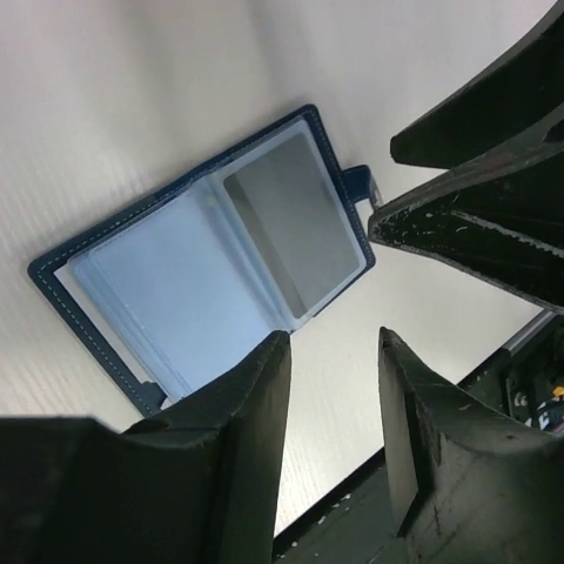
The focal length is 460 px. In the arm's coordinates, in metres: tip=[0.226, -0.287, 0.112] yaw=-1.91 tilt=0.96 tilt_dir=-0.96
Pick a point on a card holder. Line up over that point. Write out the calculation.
Card holder: at (228, 257)
Going straight down, the gripper lands at: (211, 302)
Error right in the image ≈ 0.009 m
Error up in the image ≈ 0.021 m
Image right, in the arm's axes = (cos(yaw), sin(yaw)) = (cos(-1.91), sin(-1.91)) = (-0.333, -0.943)
Image up, in the arm's axes = (-sin(yaw), cos(yaw)) = (0.943, -0.333)
Move = error right × image right + error up × image up = 0.009 × (-0.333, -0.943) + 0.021 × (0.943, -0.333) = (0.017, -0.015) m
New position = tip + move = (0.226, -0.287) + (0.017, -0.015) = (0.243, -0.302) m
Distance to move = √(0.017² + (-0.015)²) = 0.023 m
Lined up before moving (within 0.02 m)? 0.023 ≥ 0.02, so no
